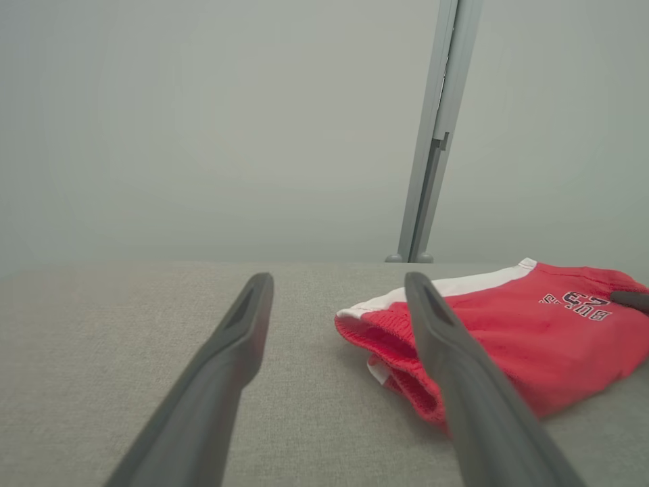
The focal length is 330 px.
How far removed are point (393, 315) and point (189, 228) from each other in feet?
1.814

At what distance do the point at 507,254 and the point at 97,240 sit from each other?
0.880 metres

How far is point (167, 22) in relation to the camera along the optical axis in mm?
533

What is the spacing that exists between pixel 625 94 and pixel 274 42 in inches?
26.90

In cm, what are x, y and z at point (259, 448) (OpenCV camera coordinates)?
(-3.7, 11.8, 18.6)

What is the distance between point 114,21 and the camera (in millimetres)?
527

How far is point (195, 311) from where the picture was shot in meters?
0.307

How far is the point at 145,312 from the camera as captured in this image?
30.3 cm

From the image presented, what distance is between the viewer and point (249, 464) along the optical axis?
0.583 ft

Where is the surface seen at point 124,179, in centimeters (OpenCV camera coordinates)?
(-36.1, -11.5, 62.5)

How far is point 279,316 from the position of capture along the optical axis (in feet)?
0.989

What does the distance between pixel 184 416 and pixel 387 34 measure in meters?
0.646

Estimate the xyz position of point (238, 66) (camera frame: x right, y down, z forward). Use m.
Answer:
(-0.141, -0.292, 0.567)

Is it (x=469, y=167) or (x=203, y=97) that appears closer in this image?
(x=203, y=97)

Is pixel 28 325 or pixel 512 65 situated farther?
pixel 512 65

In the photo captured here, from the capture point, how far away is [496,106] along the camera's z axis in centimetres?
62.2

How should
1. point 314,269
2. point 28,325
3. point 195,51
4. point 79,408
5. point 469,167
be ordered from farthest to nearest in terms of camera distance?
point 469,167 > point 195,51 > point 314,269 > point 28,325 > point 79,408

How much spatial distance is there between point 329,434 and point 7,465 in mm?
177

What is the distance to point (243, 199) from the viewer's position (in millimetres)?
660

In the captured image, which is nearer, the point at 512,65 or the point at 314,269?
the point at 314,269

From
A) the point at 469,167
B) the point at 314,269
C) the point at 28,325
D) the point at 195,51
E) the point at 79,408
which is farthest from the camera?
the point at 469,167

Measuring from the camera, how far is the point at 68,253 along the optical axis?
0.676 m

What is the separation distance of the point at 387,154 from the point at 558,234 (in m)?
0.460
